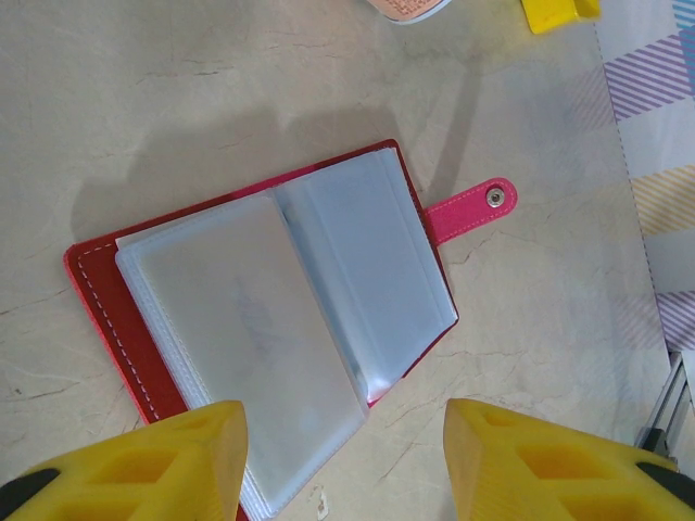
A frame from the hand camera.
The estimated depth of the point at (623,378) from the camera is 42.9 cm.
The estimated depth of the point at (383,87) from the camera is 22.6 cm.
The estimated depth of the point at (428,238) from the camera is 21.9 cm.
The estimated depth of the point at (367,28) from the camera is 22.4 cm.
